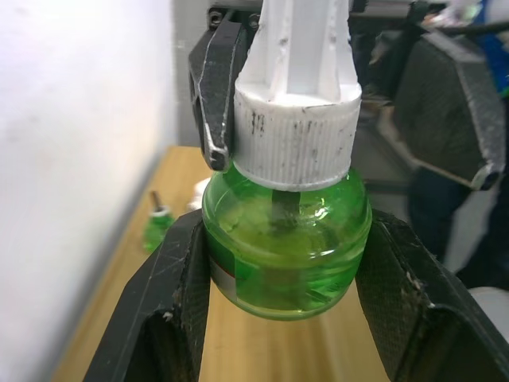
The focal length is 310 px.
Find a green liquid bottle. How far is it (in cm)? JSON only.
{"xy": [287, 250], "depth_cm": 6.6}
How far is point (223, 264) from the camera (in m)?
0.073
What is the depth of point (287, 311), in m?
0.081
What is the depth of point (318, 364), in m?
0.282
